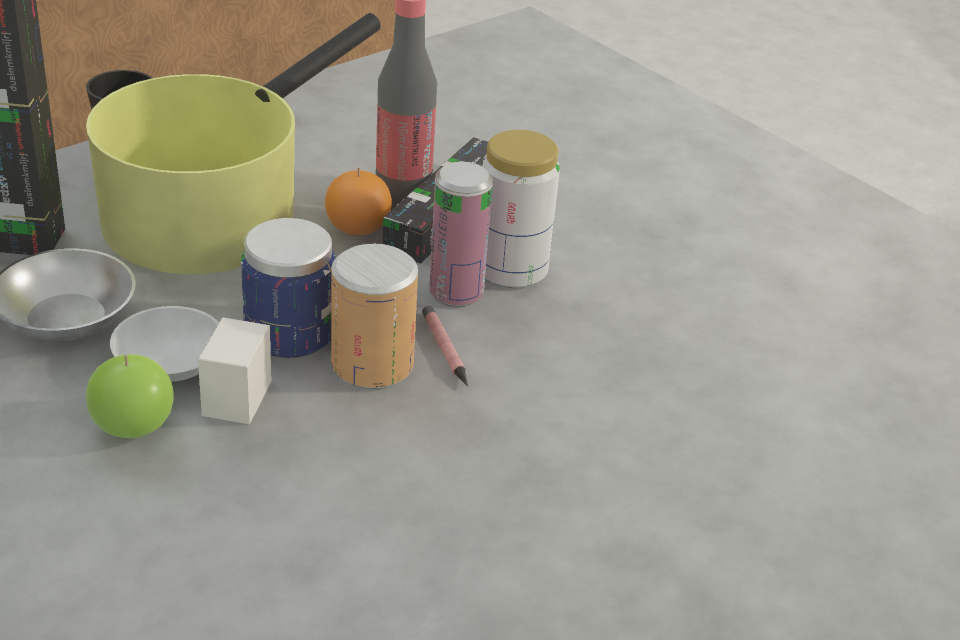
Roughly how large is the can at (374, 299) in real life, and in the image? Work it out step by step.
Actual size: about 12.6 cm
Edge pixels: (374, 244), (374, 388)
Apparent size = 388 - 244 = 144 px
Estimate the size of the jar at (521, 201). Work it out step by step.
Actual size: about 15.2 cm
Edge pixels: (521, 130), (521, 287)
Apparent size = 287 - 130 = 157 px
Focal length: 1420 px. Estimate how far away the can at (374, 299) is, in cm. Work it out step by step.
Distance from the camera = focal length * actual size / apparent size = 1420 * 12.6 / 144 = 124.2 cm
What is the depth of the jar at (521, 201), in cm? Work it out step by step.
Distance from the camera = focal length * actual size / apparent size = 1420 * 15.2 / 157 = 137.5 cm
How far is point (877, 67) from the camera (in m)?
3.684
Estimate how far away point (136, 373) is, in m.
1.149
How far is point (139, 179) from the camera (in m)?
1.317
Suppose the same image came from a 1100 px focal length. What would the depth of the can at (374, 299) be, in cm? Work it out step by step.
Distance from the camera = focal length * actual size / apparent size = 1100 * 12.6 / 144 = 96.2 cm
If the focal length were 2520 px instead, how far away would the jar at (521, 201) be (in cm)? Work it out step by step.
Distance from the camera = focal length * actual size / apparent size = 2520 * 15.2 / 157 = 244.0 cm
